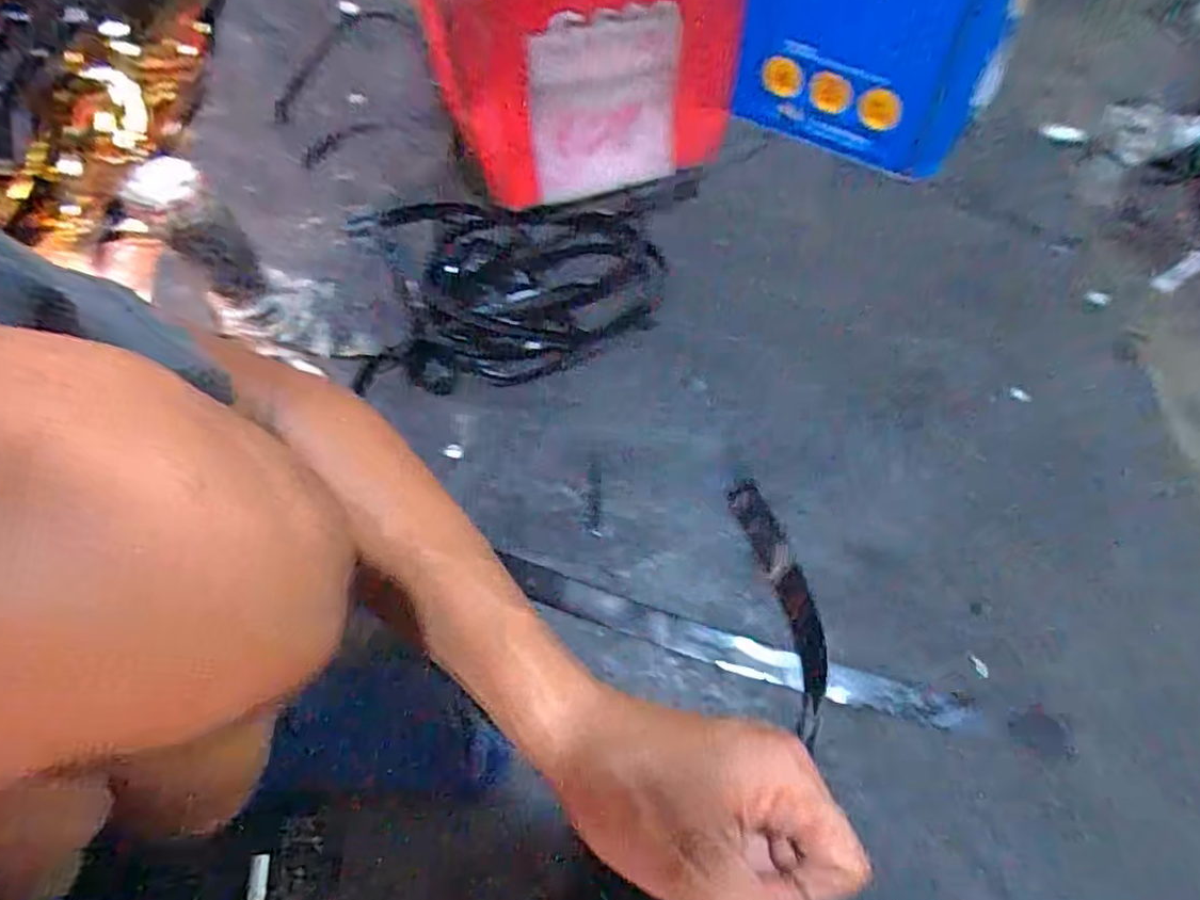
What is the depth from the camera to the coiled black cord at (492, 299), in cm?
61.4
